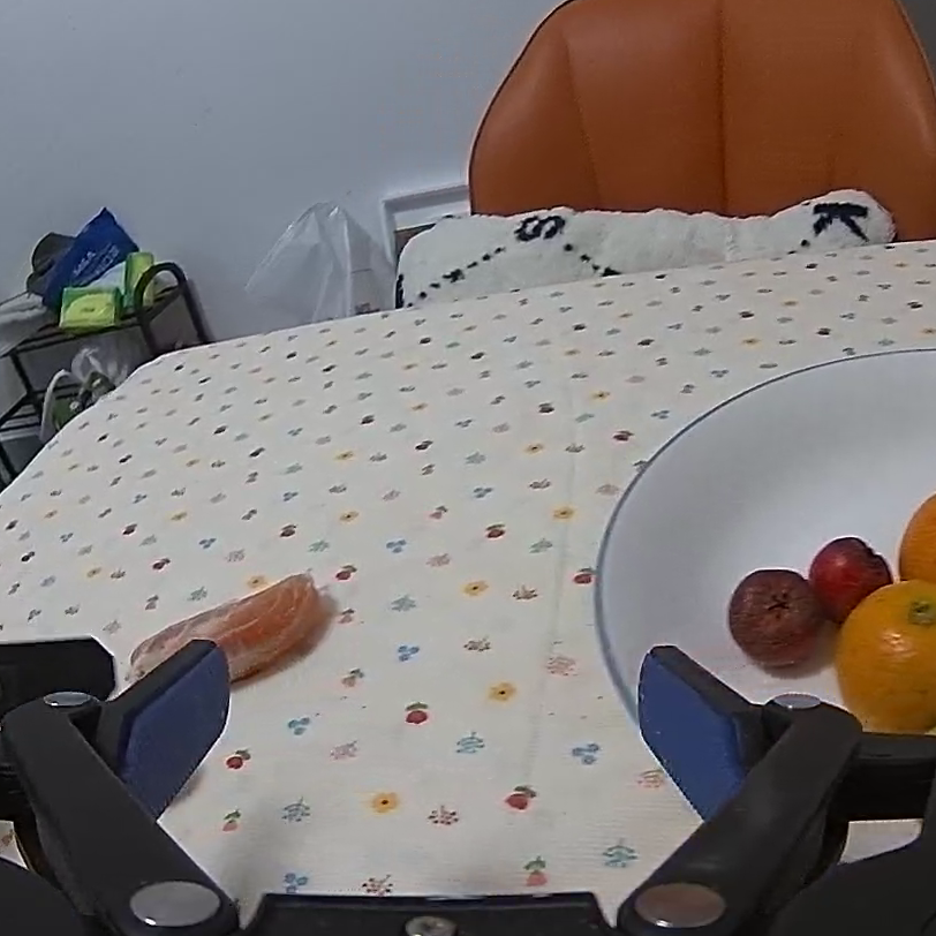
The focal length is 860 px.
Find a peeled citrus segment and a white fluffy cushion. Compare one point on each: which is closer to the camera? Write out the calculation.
Peeled citrus segment: at (261, 628), depth ≈ 27.4 cm
White fluffy cushion: at (465, 254), depth ≈ 80.5 cm
Depths: 27.4 < 80.5
Closer: peeled citrus segment
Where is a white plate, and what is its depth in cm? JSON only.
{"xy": [810, 457], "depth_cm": 26.6}
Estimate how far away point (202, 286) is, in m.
1.964
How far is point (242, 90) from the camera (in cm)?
169.3
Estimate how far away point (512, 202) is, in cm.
82.8
